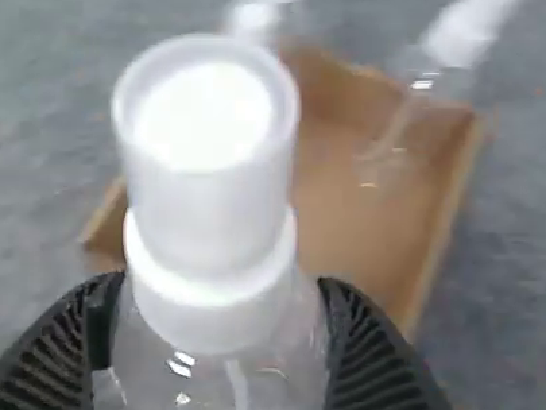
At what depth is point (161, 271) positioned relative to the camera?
0.311ft

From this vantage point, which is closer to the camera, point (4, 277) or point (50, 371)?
point (50, 371)

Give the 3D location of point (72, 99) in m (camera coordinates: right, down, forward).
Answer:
(-0.124, -0.066, 0.370)

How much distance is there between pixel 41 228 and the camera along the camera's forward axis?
0.33 meters

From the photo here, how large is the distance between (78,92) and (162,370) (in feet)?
0.97

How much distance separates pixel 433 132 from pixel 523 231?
74 millimetres

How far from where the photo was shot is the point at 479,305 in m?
0.32

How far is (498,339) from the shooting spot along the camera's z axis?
31.3 centimetres

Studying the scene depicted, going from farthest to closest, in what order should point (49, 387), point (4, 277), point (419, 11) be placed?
point (419, 11), point (4, 277), point (49, 387)

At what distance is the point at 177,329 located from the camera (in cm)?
10.2

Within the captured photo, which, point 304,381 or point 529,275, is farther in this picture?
point 529,275

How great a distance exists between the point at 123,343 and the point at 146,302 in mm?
17

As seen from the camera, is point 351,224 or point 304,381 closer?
point 304,381

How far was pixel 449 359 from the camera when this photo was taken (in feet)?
1.01

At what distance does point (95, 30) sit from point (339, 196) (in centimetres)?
19.6

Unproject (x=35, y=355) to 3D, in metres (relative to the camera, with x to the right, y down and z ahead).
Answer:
(-0.039, 0.024, 0.098)

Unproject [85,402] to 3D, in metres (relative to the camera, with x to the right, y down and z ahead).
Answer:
(-0.028, 0.030, 0.092)

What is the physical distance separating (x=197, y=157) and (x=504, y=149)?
32.6cm

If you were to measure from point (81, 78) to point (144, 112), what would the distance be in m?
0.33

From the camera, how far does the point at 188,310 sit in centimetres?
9.6

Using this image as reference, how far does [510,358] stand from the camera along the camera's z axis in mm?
308

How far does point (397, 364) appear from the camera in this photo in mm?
101

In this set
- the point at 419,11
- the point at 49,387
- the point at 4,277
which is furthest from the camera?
the point at 419,11
